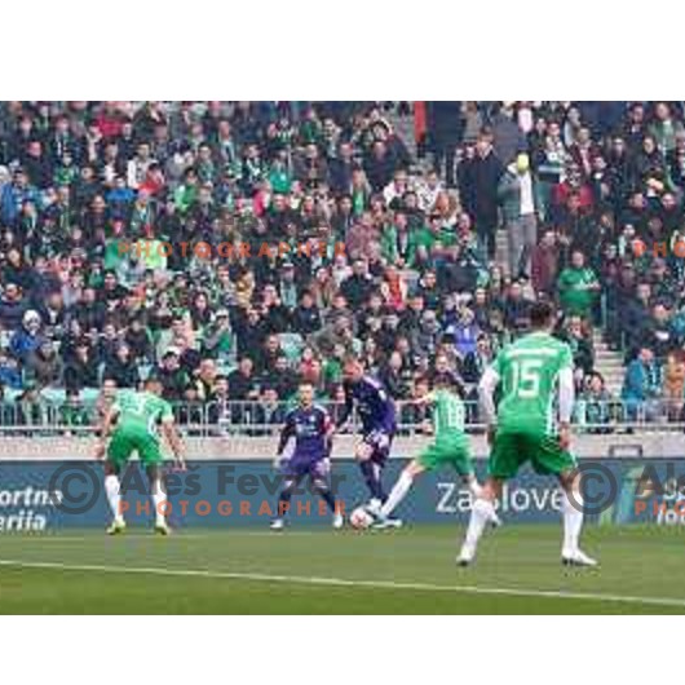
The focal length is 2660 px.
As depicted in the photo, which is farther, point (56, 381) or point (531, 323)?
point (56, 381)

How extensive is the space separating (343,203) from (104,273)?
4.47 meters

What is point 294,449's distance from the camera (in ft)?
111

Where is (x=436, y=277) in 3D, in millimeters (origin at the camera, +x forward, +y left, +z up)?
(42172, -1486, 1035)

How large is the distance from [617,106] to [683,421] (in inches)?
332

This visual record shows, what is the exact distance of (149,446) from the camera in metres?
31.6

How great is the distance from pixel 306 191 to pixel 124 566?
21278 mm

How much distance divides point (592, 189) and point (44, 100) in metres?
9.17

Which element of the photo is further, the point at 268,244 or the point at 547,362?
the point at 268,244

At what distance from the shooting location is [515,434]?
68.9 ft

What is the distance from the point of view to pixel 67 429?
3738 centimetres

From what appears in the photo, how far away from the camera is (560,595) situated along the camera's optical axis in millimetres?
17984

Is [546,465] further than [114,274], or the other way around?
[114,274]

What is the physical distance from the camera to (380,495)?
33586 mm

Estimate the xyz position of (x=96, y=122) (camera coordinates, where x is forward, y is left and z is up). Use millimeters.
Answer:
(43405, 4022, 3599)

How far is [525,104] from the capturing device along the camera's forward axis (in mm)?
45481

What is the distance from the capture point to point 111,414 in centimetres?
3185

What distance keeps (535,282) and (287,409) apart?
235 inches

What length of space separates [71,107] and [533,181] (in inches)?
306

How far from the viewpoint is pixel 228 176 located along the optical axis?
144 ft

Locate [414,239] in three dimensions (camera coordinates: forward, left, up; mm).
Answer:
(43080, -1162, 1665)
